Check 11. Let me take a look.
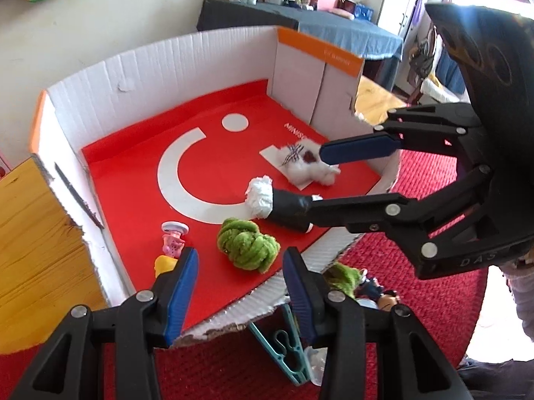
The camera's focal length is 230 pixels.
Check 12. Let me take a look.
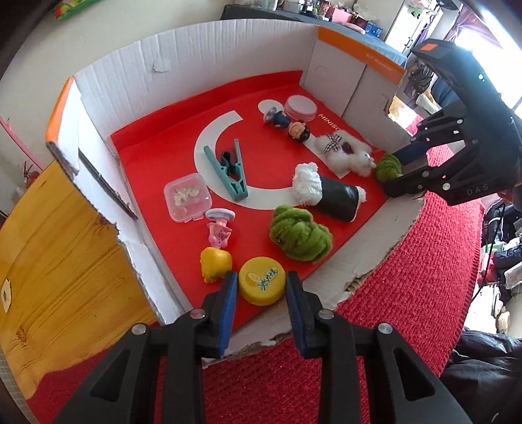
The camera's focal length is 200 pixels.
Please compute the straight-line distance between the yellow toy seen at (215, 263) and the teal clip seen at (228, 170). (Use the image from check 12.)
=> around 79mm
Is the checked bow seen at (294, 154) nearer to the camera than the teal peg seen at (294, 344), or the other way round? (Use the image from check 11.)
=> the teal peg
